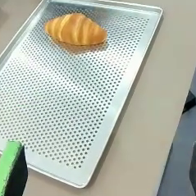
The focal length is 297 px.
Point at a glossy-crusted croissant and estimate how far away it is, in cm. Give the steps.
Position in the image: (76, 30)
Edge pixels: (74, 12), (76, 47)
Apparent size = sqrt((76 - 74)^2 + (47 - 12)^2) = 35 px
Actual size: about 7.1 cm
Depth = focal length * actual size / apparent size = 297 * 7.1 / 35 = 60.2 cm
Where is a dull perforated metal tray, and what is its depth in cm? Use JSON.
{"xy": [59, 107], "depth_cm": 53.3}
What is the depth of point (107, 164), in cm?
45.2
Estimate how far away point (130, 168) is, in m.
0.441
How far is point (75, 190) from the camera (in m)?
0.433
